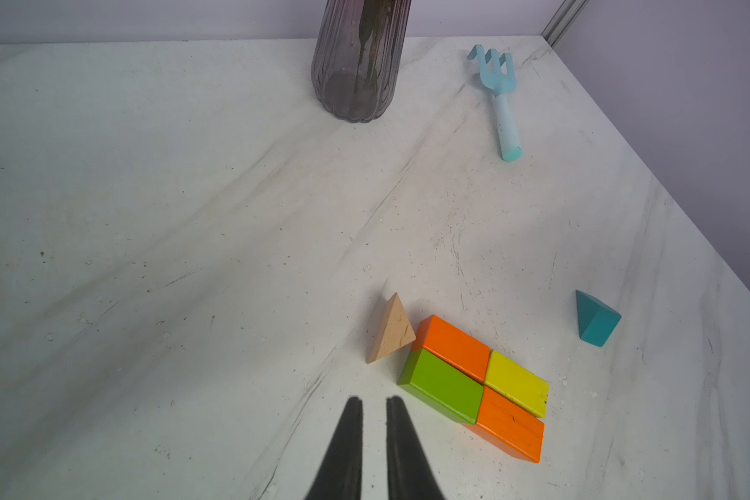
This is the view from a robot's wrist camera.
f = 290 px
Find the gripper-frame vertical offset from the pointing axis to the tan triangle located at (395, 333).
7.6 centimeters down
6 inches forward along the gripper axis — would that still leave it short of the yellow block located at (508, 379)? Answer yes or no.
No
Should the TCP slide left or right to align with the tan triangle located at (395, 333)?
Right
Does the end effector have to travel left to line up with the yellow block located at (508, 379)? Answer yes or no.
No
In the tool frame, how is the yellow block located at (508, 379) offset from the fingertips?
11.3 centimeters right / 11.7 centimeters down / 11.2 centimeters forward
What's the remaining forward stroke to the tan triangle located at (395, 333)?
~12.0 centimeters
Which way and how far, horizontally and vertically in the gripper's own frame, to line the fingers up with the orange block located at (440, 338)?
5.3 centimeters right / 8.5 centimeters down
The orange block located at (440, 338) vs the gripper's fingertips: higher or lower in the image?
Higher
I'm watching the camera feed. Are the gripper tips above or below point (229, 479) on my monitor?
Above
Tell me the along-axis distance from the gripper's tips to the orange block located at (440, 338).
~12.5 centimeters
